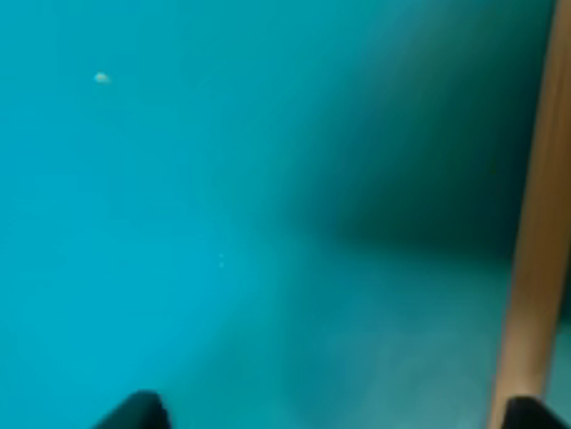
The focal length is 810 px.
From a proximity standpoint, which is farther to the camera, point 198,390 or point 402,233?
point 198,390

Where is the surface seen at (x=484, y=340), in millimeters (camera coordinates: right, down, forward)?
(29, 18, 118)

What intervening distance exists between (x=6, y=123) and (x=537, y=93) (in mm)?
89

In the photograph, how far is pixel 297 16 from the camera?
0.116m

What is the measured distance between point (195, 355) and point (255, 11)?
0.190 ft

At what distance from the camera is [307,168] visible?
12.2 centimetres

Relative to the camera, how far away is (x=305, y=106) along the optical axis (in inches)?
4.70

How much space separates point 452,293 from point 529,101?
1.19 inches

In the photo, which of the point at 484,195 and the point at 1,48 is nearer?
the point at 484,195

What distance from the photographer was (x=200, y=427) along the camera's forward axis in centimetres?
14.1

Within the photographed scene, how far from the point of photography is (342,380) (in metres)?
0.129

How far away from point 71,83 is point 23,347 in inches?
1.99

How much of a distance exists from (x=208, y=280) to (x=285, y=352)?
0.056 ft

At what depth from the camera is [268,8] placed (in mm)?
118

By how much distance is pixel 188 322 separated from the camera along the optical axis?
13.7 cm

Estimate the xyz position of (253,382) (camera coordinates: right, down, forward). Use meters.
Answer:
(-0.005, 0.027, 0.135)

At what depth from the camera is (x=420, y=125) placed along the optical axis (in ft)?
0.373

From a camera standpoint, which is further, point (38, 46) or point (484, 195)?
point (38, 46)

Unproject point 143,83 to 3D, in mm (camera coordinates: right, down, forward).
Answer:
(-22, -21, 129)

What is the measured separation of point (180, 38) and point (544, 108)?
5.6 centimetres

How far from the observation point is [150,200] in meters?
0.134
